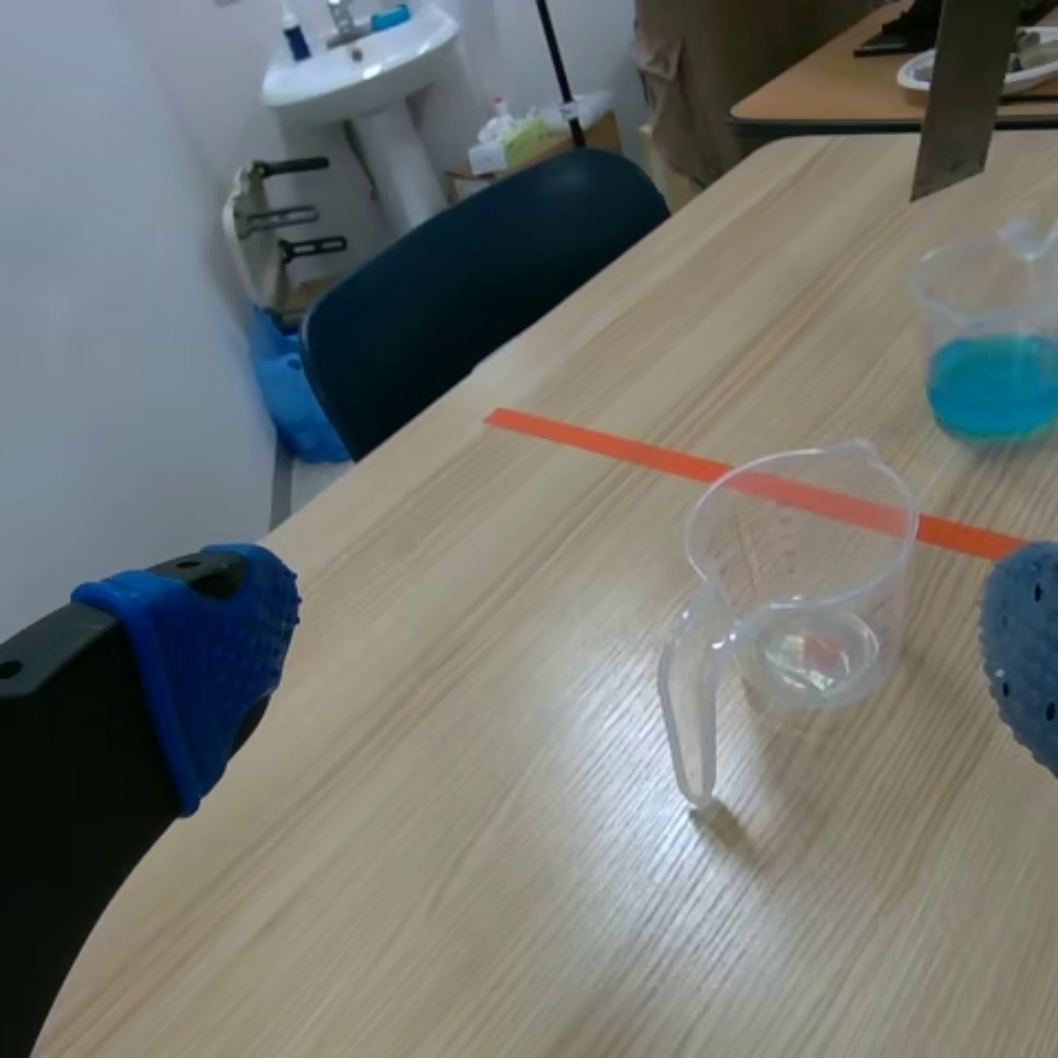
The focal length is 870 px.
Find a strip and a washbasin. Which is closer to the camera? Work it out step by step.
Strip: pixel (948, 534), depth ~ 44.2 cm
Washbasin: pixel (366, 76), depth ~ 229.1 cm
Comparison: 44.2 < 229.1
Answer: strip
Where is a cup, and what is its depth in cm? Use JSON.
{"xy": [796, 538], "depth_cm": 41.0}
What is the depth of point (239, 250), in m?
2.126
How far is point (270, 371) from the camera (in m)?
2.103
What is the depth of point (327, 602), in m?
0.539
